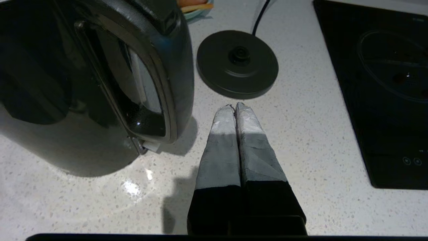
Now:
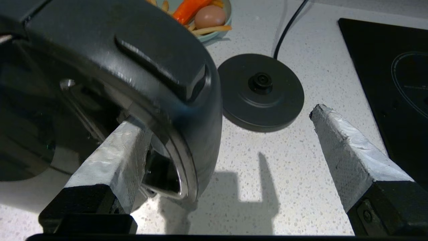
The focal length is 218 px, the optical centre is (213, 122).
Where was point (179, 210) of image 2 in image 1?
[168, 163]
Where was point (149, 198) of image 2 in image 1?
[141, 155]
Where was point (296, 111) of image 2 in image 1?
[271, 81]
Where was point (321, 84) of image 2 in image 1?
[295, 58]
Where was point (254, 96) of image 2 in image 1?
[234, 67]
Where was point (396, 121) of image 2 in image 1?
[359, 89]
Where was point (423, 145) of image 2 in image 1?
[380, 109]
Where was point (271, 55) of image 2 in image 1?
[250, 32]
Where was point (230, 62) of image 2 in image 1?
[212, 37]
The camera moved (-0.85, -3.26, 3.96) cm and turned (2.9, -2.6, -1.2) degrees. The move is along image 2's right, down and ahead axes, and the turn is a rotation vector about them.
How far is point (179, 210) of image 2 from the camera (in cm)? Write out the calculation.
Match in image 1: (168, 163)
Lens distortion: small
Corrected for the turn = (168, 163) rotated by (-2.9, 2.6, 1.2) degrees = (177, 173)
Parallax in y = 173 - 210 = -37 px
Pixels from centre = 173 - 122 = 51 px
Depth = (focal length * move down - pixels from centre * move ahead) / parallax = (218 * (-3.26) - 51 * 3.96) / (-37) = (-710.68 - 201.96) / (-37) = -912.64 / (-37) = 24.7 cm
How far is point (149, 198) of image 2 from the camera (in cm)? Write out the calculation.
Match in image 1: (141, 155)
Lens distortion: small
Corrected for the turn = (141, 155) rotated by (-2.9, 2.6, 1.2) degrees = (150, 164)
Parallax in y = 164 - 198 = -34 px
Pixels from centre = 164 - 122 = 42 px
Depth = (focal length * move down - pixels from centre * move ahead) / parallax = (218 * (-3.26) - 42 * 3.96) / (-34) = (-710.68 - 166.32) / (-34) = -877 / (-34) = 25.8 cm
